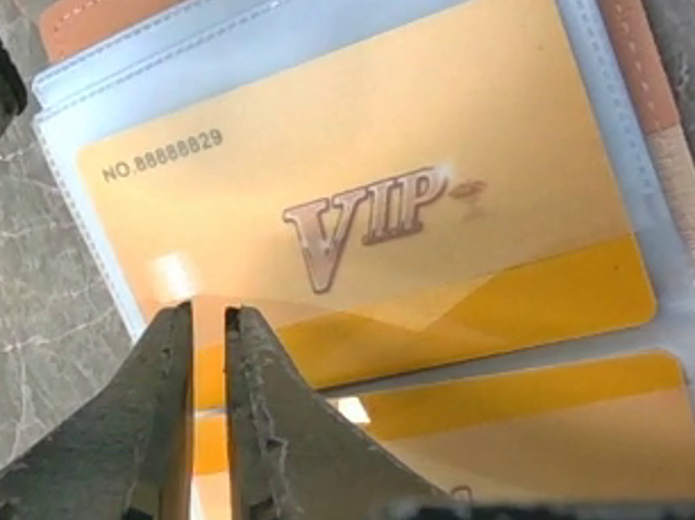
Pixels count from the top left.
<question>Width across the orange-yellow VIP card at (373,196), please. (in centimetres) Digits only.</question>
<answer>5.2</answer>
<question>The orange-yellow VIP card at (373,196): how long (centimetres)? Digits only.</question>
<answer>8.4</answer>
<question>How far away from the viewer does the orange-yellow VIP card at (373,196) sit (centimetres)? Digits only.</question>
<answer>15.6</answer>
